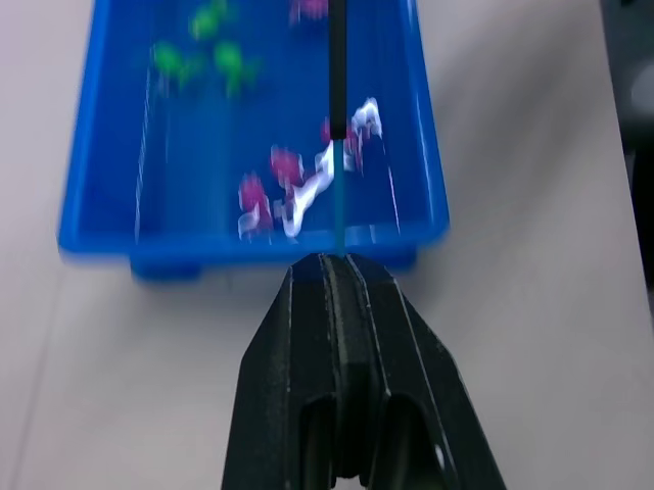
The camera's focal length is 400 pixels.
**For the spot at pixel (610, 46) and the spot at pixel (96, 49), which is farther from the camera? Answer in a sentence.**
The more distant is the spot at pixel (610, 46).

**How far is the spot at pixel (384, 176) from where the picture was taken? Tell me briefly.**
Roughly 266mm.

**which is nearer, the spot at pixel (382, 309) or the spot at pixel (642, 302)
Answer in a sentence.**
The spot at pixel (382, 309) is nearer.

